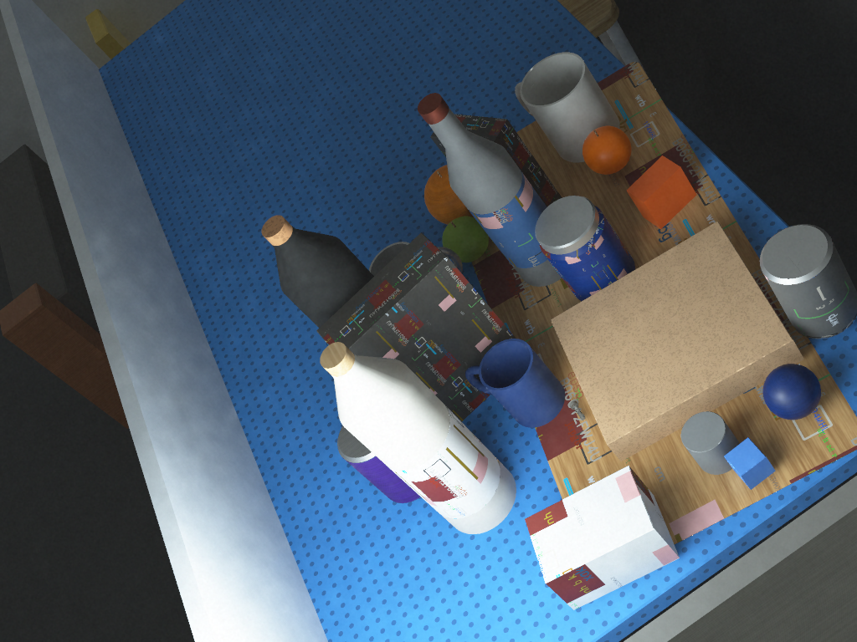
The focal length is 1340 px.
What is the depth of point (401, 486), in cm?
152.1
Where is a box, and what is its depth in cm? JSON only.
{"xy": [422, 323], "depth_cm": 146.9}
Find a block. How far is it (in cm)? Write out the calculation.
Position in the image: (661, 192)
Opposite edges: (641, 212), (682, 171)
Span in the image = √((682 - 641)² + (212 - 171)²) = 58 px
Actual span ≈ 6.8 cm
Distance = focal length · actual span / span in the image = 1340 · 6.8 / 58 = 157.1 cm
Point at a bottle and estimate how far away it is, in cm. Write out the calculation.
Position in the image: (492, 191)
Opposite edges: (466, 207), (519, 168)
Span in the image = √((519 - 466)² + (207 - 168)²) = 66 px
Actual span ≈ 7.4 cm
Distance = focal length · actual span / span in the image = 1340 · 7.4 / 66 = 150.2 cm
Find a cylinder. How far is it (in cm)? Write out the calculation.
Position in the image: (709, 441)
Opposite edges: (691, 416), (731, 469)
Span in the image = √((731 - 691)² + (469 - 416)²) = 66 px
Actual span ≈ 6.7 cm
Distance = focal length · actual span / span in the image = 1340 · 6.7 / 66 = 136.0 cm
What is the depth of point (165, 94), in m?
2.339
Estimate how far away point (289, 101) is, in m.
2.134
